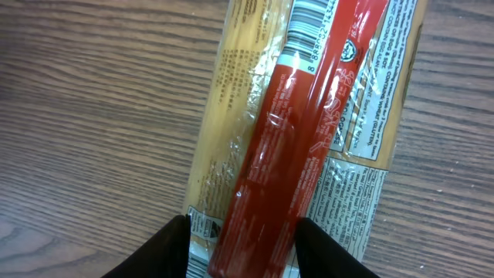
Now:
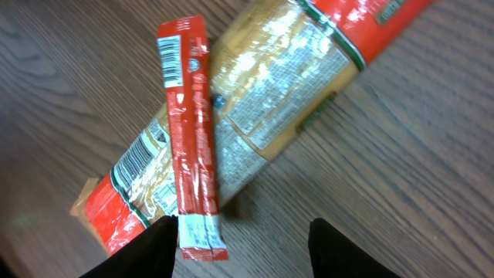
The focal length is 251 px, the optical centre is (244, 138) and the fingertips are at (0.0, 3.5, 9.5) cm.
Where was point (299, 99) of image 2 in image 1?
[398, 50]
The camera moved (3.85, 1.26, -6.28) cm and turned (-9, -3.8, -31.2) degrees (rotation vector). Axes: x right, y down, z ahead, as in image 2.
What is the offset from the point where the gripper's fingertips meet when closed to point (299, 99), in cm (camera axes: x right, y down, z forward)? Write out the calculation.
Same point in image 1: (398, 50)
Lens distortion: small
Corrected for the turn = (398, 50) rotated by (9, 3.8, 31.2) degrees = (465, 108)
Parallax in x = 465 - 299 = 166 px
Pixels from centre = 465 - 244 = 221 px
Depth = (focal length × move right - pixels from centre × move ahead) / parallax = (251 × 3.85 - 221 × (-6.28)) / 166 = (966.35 - (-1387.88)) / 166 = 2354.23 / 166 = 14.2 cm
Right of the camera = (x - centre x) × depth / focal length = (299 - 244) × 14.2 / 251 = 3.1 cm
Down from the camera = (y - centre y) × depth / focal length = (99 - 138) × 14.2 / 251 = -2.2 cm
Offset = (right, down, depth) - fingertips = (3.1, -2.2, 14.2) - (0.0, 3.5, 9.5) = (3.1, -5.7, 4.7) cm
Is that point where the fingertips would close? no
